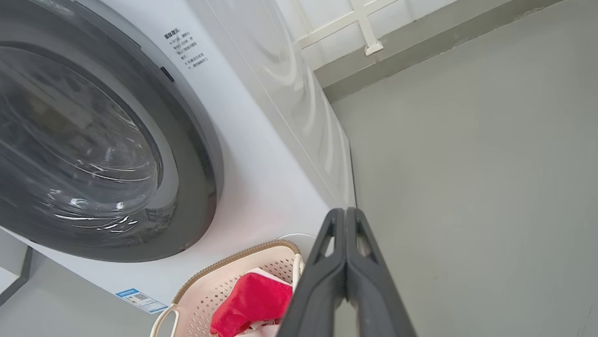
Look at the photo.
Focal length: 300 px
At what distance from the camera does the surface at (507, 122) appear?
(1) 17cm (2) 62cm (3) 119cm (4) 32cm
Answer:
(2)
What is the distance between the camera and the surface at (582, 45)?
(1) 65cm (2) 36cm
Answer:
(1)
how far away is the surface at (462, 68) from the camera in this shot
(1) 88cm (2) 41cm (3) 185cm (4) 20cm
Answer:
(1)
Find the depth of the surface at (401, 16).
(1) 115cm (2) 192cm (3) 41cm (4) 68cm
Answer:
(1)
If you measured straight from the surface at (507, 122) to the surface at (104, 127) with a ruler, what would you get?
(1) 149cm (2) 77cm
Answer:
(2)
How far are the surface at (582, 45) and the surface at (462, 68) from each other?
(1) 14cm (2) 30cm
Answer:
(2)
